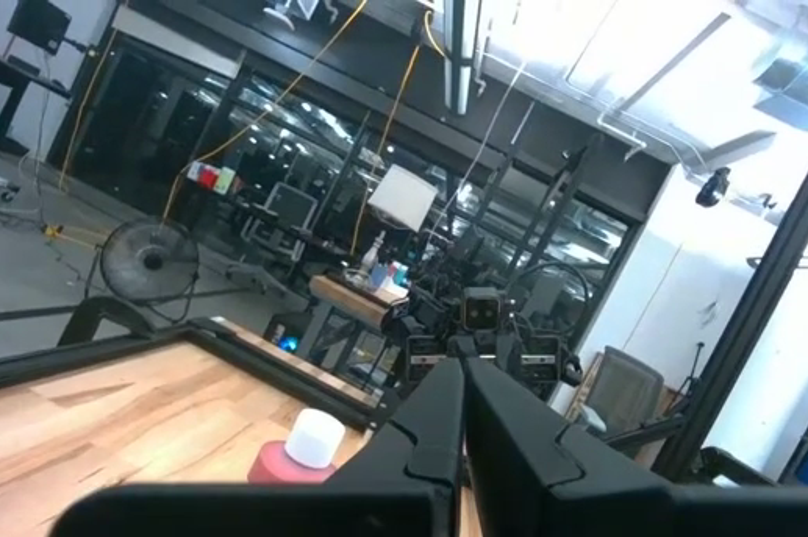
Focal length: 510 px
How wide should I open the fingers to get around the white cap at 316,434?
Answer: Something like 25 mm.
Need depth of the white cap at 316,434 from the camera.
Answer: The white cap at 316,434 sits about 269 mm away.
